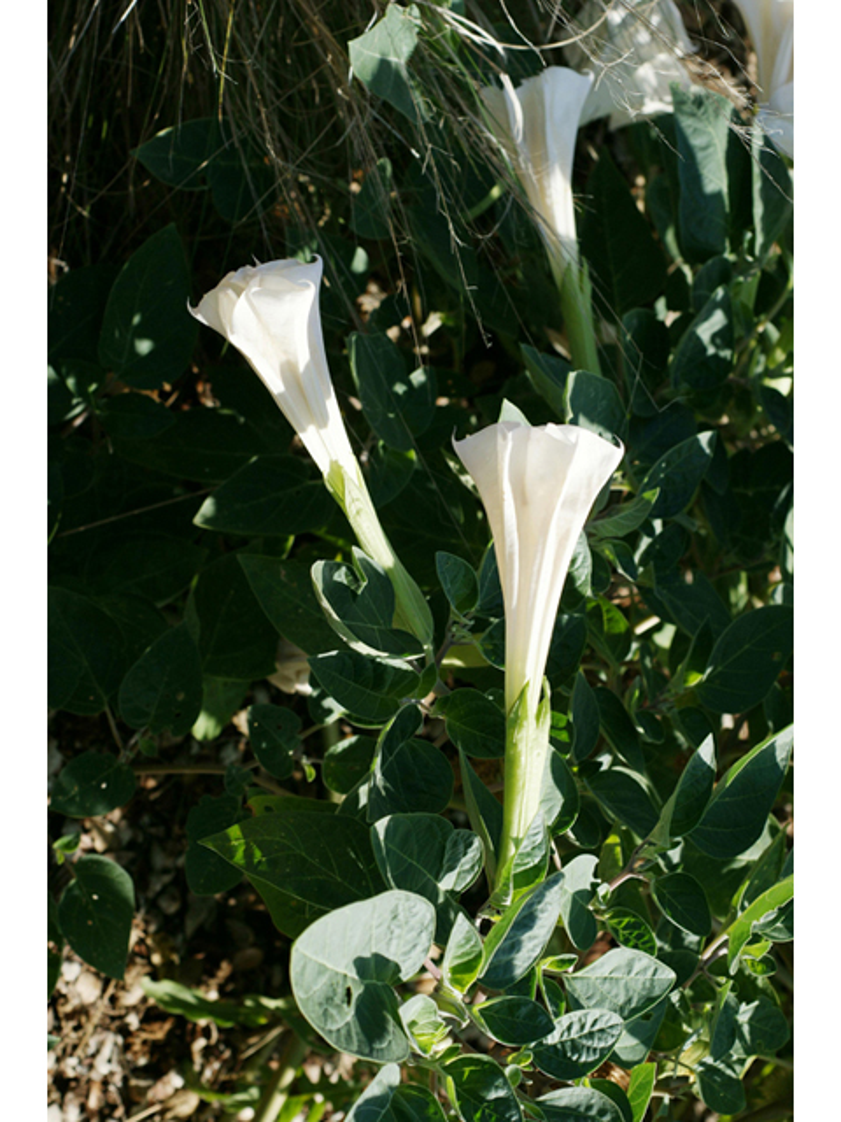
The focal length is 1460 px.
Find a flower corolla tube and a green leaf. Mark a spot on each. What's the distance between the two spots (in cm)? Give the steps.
Flower corolla tube: at (531, 572), depth: about 56.9 cm
Green leaf: at (302, 863), depth: about 60.9 cm
Gap across the image: about 15.3 cm
Depth gap = 60.9 - 56.9 = 4.0 cm
Straight-line distance = sqrt(gap across the image^2 + depth gap^2) = sqrt(15.3^2 + 4.0^2) = 15.8 cm
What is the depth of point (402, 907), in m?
0.52
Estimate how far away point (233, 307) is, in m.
0.57
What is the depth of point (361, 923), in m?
0.51
